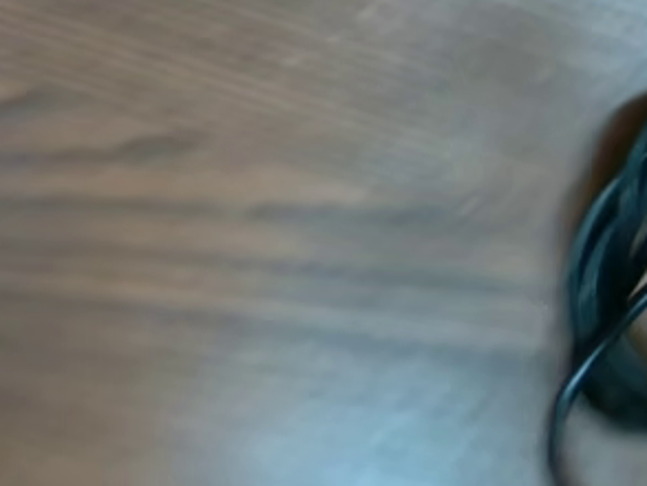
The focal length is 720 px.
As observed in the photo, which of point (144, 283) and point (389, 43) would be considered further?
point (144, 283)

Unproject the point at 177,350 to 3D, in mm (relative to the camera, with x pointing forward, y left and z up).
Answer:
(239, 45, -34)

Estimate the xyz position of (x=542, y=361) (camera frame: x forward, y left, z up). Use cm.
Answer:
(20.5, -6.5, -3.5)

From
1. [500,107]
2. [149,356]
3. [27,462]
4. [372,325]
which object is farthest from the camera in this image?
[27,462]

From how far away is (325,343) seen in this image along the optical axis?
22.4 cm

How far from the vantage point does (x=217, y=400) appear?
9.41 inches

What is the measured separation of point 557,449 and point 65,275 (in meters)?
0.164

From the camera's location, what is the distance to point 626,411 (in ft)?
0.650

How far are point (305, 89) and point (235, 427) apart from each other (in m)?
0.110

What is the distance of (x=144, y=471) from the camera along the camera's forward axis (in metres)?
0.253

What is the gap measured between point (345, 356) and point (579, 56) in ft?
0.364

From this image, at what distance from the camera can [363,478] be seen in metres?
0.230

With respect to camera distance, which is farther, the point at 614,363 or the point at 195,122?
the point at 195,122

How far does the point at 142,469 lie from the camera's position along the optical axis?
0.831 feet

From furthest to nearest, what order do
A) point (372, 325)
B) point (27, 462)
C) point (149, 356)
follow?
1. point (27, 462)
2. point (149, 356)
3. point (372, 325)

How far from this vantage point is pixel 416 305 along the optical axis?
213mm

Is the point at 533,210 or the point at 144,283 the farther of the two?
the point at 144,283

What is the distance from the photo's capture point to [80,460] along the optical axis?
0.260 metres

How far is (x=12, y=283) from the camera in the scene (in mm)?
250

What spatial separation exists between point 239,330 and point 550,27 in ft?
0.420

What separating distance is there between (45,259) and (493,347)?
0.143 meters

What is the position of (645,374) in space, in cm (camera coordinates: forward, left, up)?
(19.6, -9.4, -3.8)

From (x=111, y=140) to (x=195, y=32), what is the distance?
42 mm
